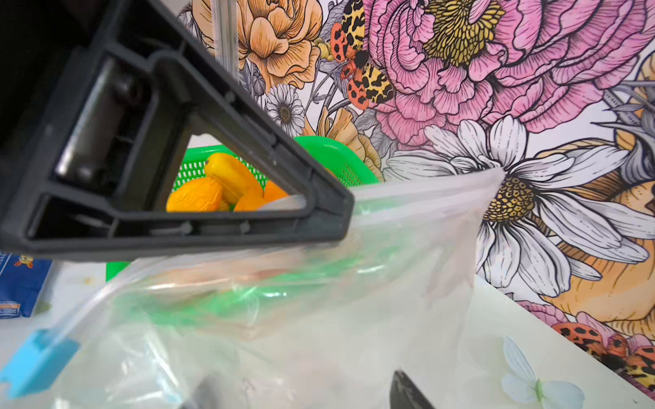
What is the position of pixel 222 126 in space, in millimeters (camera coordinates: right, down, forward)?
(-33, -22, 85)

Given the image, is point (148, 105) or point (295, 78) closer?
point (148, 105)

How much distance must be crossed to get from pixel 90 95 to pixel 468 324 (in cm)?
48.2

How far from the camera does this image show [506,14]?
352 millimetres

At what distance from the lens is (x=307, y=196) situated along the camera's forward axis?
0.086 meters

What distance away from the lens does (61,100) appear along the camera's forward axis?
2.33 inches

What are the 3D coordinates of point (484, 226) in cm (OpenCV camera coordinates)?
(24.7, 3.4, 45.7)

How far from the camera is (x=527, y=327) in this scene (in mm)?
433

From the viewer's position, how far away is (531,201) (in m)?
0.403

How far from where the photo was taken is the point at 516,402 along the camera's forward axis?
349mm

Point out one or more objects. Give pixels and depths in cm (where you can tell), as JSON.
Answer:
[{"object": "clear zip-top bag", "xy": [344, 310]}, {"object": "blue slider", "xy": [35, 361]}, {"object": "mangoes", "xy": [196, 195], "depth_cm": 35.5}]

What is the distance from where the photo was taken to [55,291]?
31.1cm

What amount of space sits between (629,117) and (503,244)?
0.196 metres

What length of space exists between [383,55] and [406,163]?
16.5cm

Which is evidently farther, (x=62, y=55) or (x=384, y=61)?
(x=384, y=61)

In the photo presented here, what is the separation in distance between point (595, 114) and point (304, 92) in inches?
17.40

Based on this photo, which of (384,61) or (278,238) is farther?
(384,61)

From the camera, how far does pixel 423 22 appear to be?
407mm
